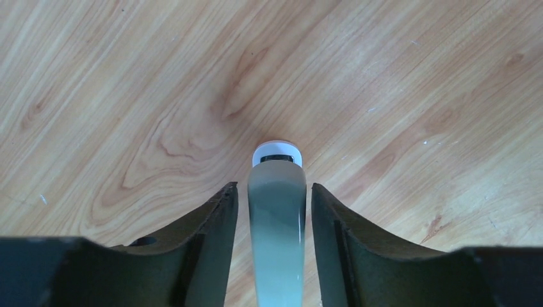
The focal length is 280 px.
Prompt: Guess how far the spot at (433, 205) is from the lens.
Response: Roughly 7 inches.

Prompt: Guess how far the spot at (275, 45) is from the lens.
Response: Roughly 6 inches.

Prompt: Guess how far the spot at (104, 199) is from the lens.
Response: Roughly 7 inches.

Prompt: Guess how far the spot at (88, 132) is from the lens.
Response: Roughly 7 inches.

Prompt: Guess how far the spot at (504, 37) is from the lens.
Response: Roughly 6 inches.

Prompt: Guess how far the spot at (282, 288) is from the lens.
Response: Roughly 6 inches.

